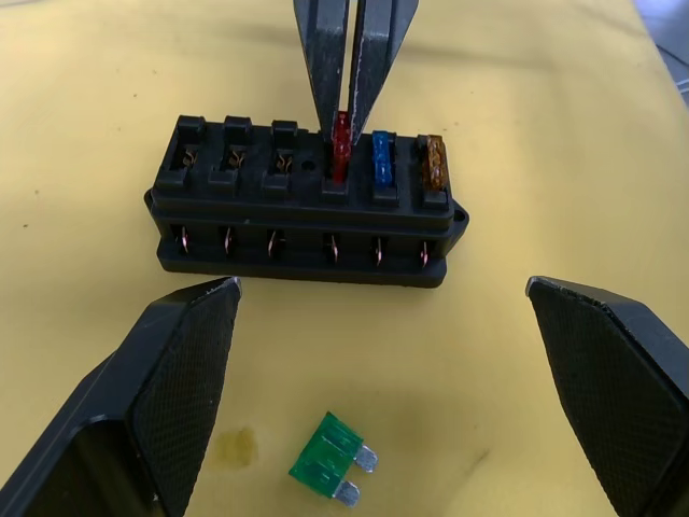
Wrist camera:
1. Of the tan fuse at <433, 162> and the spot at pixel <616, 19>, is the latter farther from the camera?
yes
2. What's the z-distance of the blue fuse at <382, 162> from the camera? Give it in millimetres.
approx. 136 mm
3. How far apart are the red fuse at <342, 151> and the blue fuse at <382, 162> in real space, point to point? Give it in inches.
approx. 0.6 in
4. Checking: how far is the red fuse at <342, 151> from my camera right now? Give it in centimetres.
approx. 13.0 cm
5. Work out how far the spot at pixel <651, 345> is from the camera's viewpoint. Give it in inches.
approx. 2.5 in
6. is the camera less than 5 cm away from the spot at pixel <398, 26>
no
